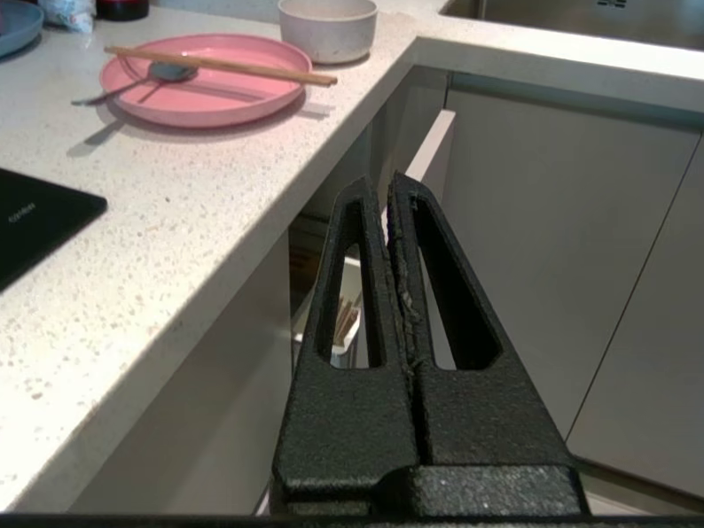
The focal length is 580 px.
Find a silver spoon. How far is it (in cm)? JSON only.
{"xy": [131, 86], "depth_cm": 52.7}
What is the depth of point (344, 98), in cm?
58.2
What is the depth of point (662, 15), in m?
1.040
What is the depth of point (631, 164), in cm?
74.7
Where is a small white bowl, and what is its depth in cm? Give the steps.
Pixel: (328, 26)
Edge pixels: (280, 28), (375, 28)
Size in the image = 375 - 280 = 95 px
Physical size: about 10.5 cm
Depth = focal length * physical size / size in the image = 580 * 10.5 / 95 = 64.1 cm
